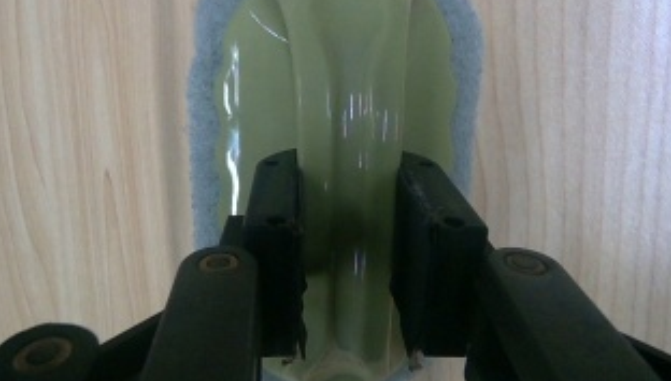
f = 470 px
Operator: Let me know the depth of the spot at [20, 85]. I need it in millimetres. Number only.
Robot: 231
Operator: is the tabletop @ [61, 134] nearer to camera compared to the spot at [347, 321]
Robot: No
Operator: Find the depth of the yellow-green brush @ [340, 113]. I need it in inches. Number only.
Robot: 3.7
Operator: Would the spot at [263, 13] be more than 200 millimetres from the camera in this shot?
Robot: No
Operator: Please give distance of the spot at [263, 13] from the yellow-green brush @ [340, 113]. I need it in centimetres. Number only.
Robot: 2.8
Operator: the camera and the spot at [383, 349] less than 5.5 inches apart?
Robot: Yes
